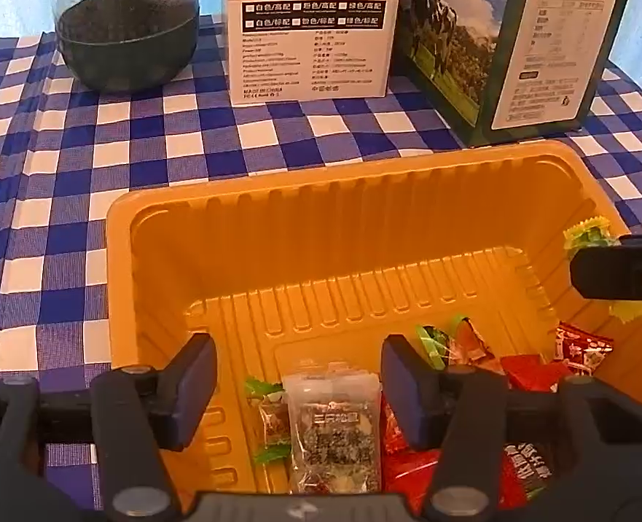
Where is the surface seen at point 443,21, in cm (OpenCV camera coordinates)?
(9.8, -18.6, 39.1)

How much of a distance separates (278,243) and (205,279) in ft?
0.15

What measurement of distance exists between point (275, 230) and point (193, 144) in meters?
0.15

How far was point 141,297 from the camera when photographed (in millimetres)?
235

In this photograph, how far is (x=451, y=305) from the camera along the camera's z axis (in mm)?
316

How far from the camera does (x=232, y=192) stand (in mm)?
266

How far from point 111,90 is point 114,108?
0.061 ft

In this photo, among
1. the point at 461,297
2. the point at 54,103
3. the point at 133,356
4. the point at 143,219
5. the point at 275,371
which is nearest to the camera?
the point at 133,356

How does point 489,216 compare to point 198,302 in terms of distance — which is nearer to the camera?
point 198,302

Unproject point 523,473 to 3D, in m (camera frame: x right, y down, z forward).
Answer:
(0.096, 0.102, 0.232)

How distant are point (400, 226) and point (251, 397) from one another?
127mm

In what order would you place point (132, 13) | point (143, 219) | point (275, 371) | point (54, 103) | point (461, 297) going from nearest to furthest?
point (143, 219) < point (275, 371) < point (461, 297) < point (132, 13) < point (54, 103)

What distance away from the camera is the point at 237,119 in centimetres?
41.4

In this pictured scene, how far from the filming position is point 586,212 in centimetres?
29.3

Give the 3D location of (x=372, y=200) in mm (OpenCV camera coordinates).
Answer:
(28, -33, 290)

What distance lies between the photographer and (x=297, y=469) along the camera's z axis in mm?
228

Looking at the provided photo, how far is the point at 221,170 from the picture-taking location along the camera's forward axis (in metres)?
0.38

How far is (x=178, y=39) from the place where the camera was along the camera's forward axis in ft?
1.34

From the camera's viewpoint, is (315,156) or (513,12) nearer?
(513,12)

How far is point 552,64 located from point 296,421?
0.32m

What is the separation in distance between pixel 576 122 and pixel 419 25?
164 mm

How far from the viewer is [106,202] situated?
1.143ft
